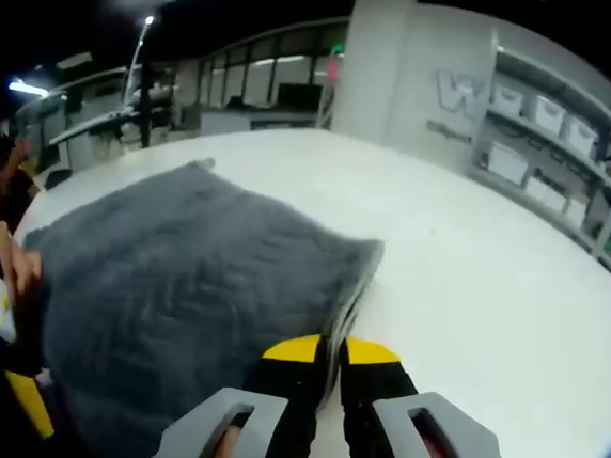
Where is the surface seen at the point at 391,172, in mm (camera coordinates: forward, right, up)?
(486, 197, 132)

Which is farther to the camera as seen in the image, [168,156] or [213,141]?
[213,141]

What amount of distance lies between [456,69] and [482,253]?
252.4 cm

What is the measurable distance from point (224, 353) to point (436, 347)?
0.441 feet

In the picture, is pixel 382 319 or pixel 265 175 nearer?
pixel 382 319

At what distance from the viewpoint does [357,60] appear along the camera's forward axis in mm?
2011

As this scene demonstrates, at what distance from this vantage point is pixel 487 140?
1429 mm

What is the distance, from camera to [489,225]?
0.314 metres

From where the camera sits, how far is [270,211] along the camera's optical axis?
0.245 metres

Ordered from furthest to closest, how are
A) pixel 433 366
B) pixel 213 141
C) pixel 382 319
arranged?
pixel 213 141, pixel 382 319, pixel 433 366

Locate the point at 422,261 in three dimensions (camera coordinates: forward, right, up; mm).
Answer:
(202, 116, -32)

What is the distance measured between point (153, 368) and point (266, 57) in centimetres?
478.7

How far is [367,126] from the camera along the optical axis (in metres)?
2.301

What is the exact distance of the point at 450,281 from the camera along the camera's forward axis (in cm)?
17.8

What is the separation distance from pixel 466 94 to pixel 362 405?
266.1 cm

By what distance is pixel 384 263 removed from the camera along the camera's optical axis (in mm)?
195

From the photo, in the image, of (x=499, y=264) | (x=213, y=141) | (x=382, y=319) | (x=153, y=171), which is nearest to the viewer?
(x=382, y=319)

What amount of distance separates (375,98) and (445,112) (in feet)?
2.592

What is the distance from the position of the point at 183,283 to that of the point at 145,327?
0.046m

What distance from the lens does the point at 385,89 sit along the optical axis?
6.614 ft

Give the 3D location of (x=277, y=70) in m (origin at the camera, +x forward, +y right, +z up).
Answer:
(3.429, -0.589, 2.921)

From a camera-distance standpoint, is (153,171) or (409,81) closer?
(153,171)

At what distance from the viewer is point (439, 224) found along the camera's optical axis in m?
0.281
